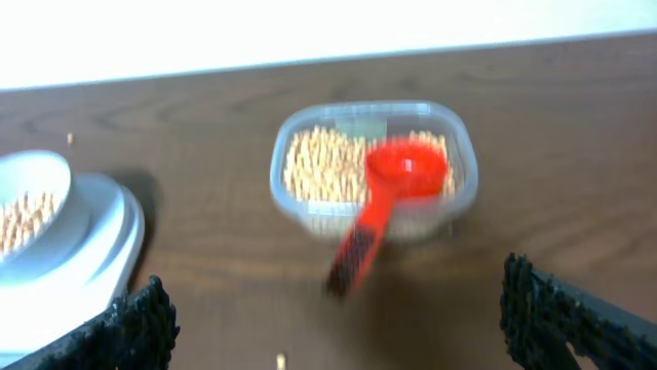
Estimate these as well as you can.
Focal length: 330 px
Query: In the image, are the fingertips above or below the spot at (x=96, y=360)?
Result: In the image, the fingertips are above the spot at (x=96, y=360).
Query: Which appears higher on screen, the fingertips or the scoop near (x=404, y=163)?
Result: The scoop near (x=404, y=163) is higher in the picture.
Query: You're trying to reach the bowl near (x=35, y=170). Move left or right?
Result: Pretty sure it's left.
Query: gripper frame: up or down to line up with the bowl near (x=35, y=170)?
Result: Move the gripper down.
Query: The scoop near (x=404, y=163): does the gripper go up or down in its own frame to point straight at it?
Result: It's down.
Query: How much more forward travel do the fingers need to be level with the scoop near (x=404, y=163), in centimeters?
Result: Estimated 18.2 centimeters.
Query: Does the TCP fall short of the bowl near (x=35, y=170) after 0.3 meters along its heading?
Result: No.
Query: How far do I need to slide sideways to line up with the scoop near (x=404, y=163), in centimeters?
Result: About 6.4 centimeters to the right.
